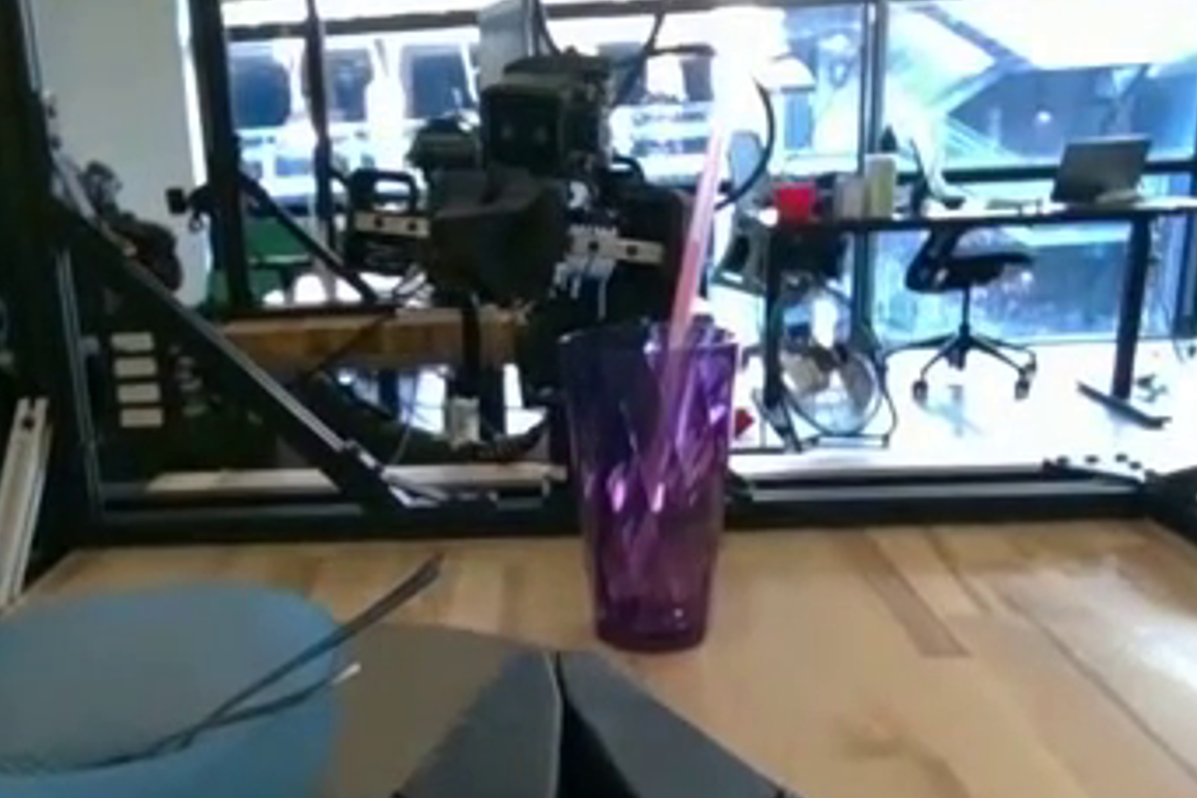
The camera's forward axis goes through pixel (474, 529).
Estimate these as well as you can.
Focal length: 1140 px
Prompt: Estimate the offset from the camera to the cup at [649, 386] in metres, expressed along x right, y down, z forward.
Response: [0.087, -0.061, 0.541]

